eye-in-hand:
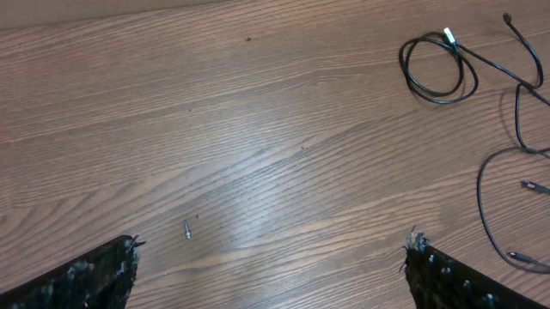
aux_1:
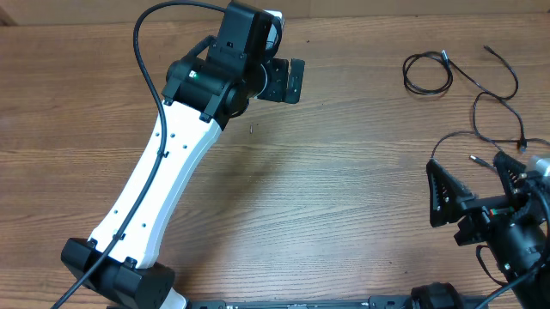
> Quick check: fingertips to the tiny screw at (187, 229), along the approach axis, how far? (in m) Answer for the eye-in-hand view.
Approximately 0.210 m
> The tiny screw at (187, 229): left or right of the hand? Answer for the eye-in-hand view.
Left
